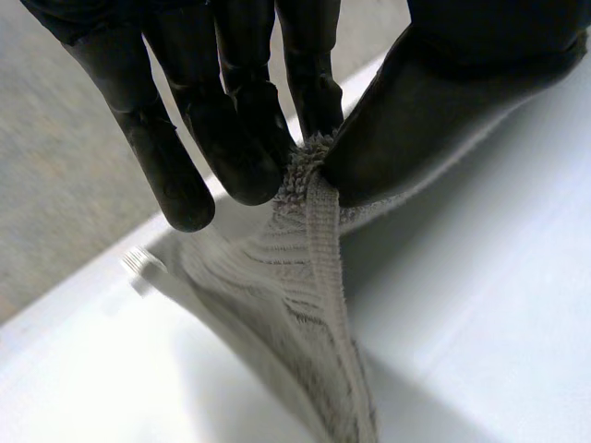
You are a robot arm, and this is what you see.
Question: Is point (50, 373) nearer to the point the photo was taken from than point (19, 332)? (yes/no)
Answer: Yes.

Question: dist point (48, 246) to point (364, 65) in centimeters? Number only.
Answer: 69.4

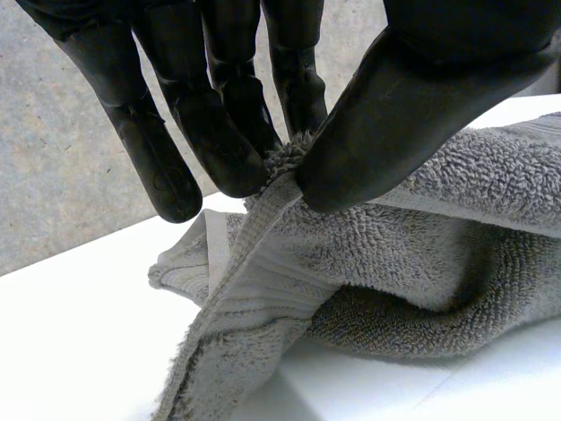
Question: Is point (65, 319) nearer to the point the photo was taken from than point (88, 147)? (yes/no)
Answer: Yes.

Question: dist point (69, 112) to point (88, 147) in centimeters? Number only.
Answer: 5.6

